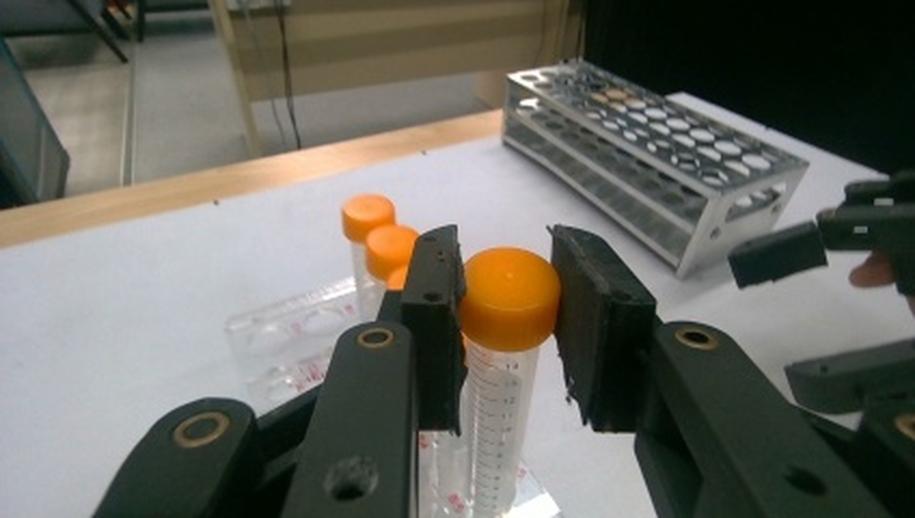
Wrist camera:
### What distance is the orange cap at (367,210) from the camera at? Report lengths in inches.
7.2 in

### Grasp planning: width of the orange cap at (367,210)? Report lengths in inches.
0.8 in

